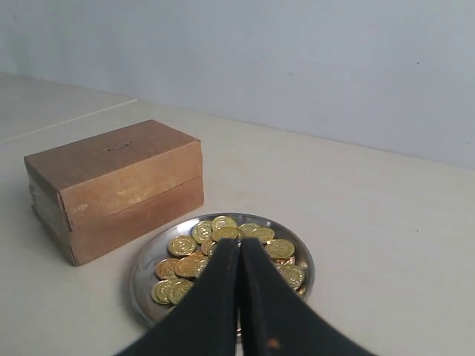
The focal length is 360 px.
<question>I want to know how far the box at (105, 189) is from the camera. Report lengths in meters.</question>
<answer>Roughly 0.429 m from the viewpoint.</answer>
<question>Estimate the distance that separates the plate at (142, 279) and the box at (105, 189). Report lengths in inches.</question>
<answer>I get 4.4 in.</answer>
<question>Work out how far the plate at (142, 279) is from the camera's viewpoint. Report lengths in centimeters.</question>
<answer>The depth is 40.6 cm.</answer>
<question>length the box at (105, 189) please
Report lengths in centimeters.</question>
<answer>23.7 cm.</answer>
